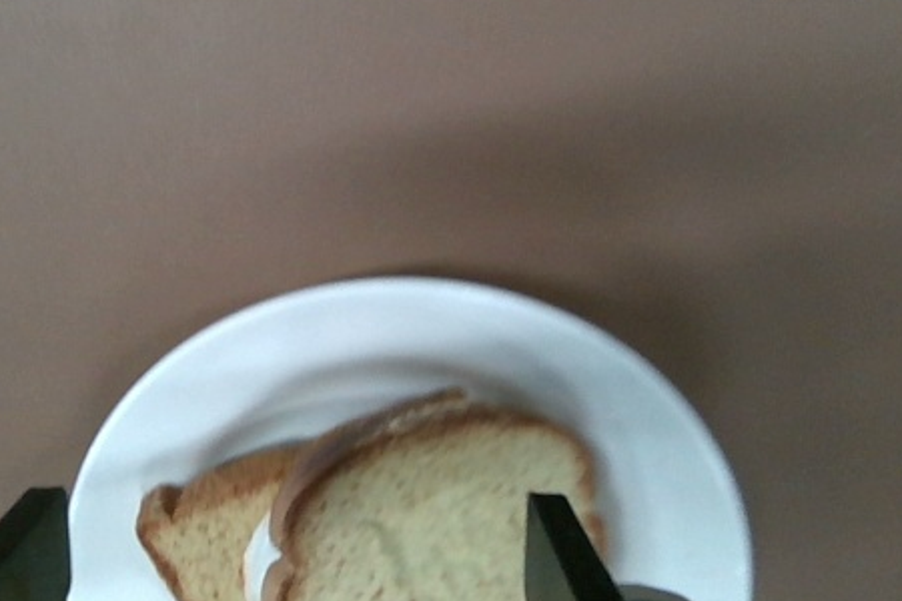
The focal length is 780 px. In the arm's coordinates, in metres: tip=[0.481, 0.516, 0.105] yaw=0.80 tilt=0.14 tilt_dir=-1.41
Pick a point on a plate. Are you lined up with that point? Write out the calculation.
Plate: at (415, 347)
Going straight down, the gripper lands at: (341, 355)
Gap right in the picture: about 0.023 m
Gap up in the picture: about 0.005 m
Picture right, in the arm's axes = (cos(yaw), sin(yaw)) = (cos(0.80), sin(0.80)) = (0.697, 0.717)
Picture up, in the arm's axes = (-sin(yaw), cos(yaw)) = (-0.717, 0.697)
Move = gap right * picture right + gap up * picture up = 0.023 * (0.697, 0.717) + 0.005 * (-0.717, 0.697) = (0.012, 0.020) m
New position = tip + move = (0.481, 0.516) + (0.012, 0.020) = (0.493, 0.536) m
Distance to move = sqrt(0.012^2 + 0.020^2) = 0.023 m
Lined up (within 0.02 m)? 0.023 >= 0.02, so no
